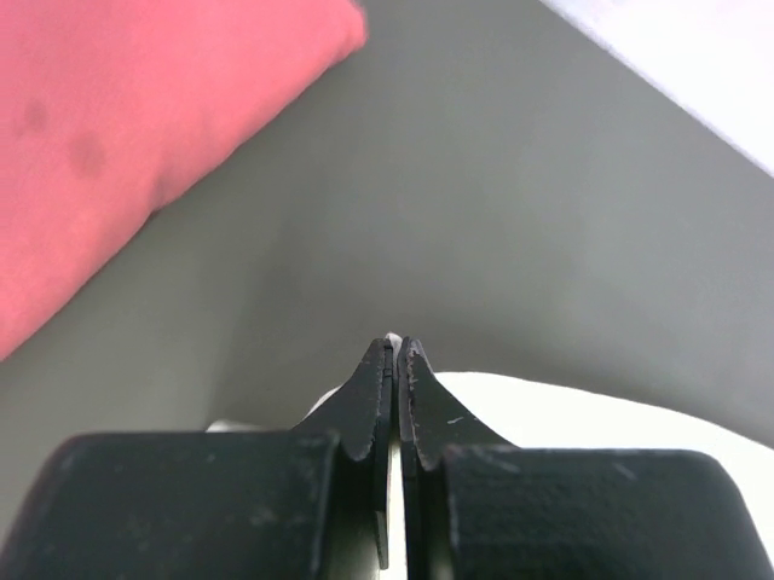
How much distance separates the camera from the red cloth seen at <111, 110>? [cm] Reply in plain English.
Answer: The depth is 16.4cm.
